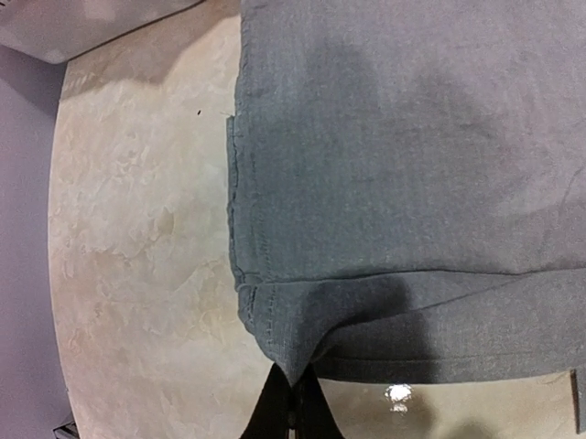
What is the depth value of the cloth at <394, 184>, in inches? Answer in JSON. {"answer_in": 6.7}
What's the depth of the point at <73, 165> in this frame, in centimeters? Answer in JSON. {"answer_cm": 26.3}
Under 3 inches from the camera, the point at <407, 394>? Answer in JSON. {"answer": false}
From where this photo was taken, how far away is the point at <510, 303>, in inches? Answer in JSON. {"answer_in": 5.7}
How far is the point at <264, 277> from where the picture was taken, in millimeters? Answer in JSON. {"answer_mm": 187}
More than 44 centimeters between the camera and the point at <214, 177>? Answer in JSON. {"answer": false}
